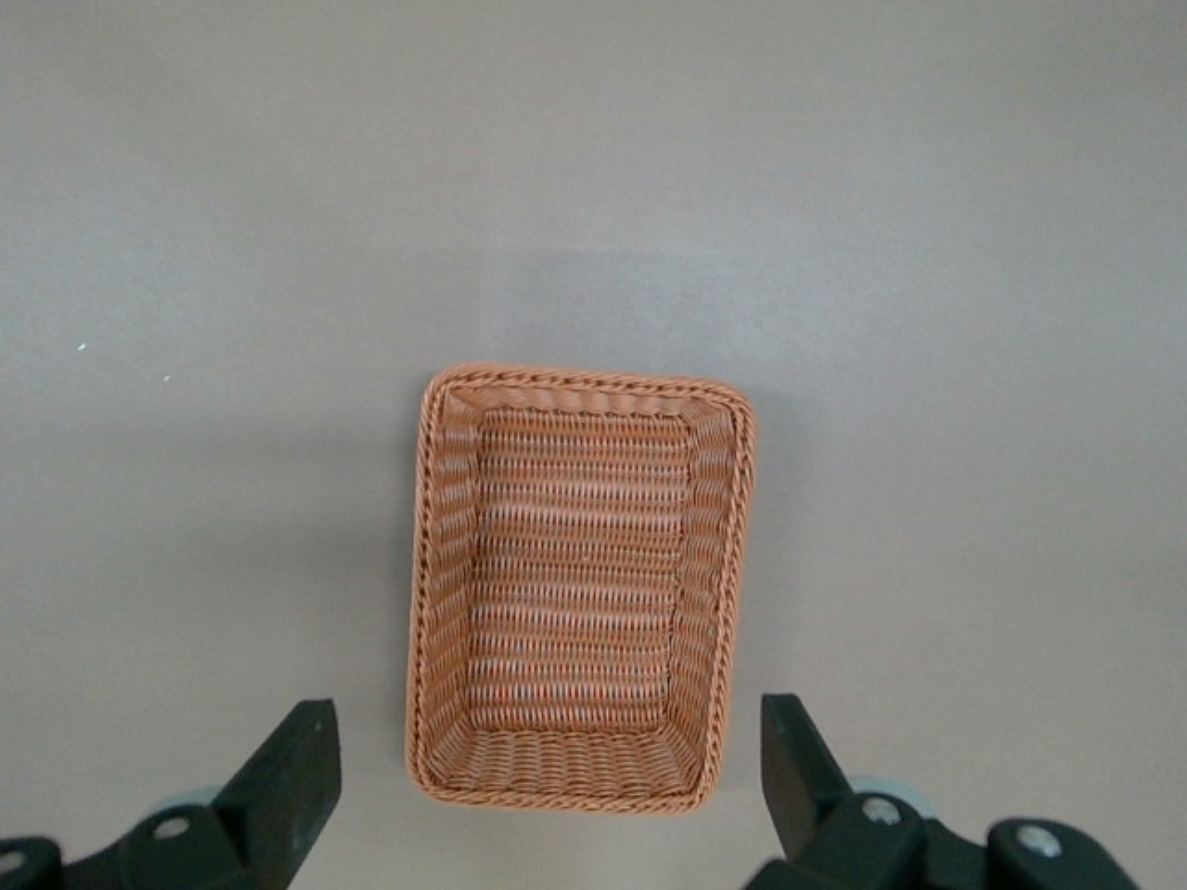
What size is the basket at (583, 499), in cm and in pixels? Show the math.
Actual size ~ 33.6 cm
Edge pixels: (564, 806), (591, 373)
Size in the image = sqrt((591 - 564)**2 + (806 - 373)**2) = 434 px
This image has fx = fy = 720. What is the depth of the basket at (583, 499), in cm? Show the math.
Distance = focal length * actual size / size in the image = 720 * 33.6 / 434 = 55.7 cm
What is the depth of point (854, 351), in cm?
57.7
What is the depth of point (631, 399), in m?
0.55
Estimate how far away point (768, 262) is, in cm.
56.7
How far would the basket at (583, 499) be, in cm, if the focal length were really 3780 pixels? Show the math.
Distance = focal length * actual size / size in the image = 3780 * 33.6 / 434 = 292.6 cm
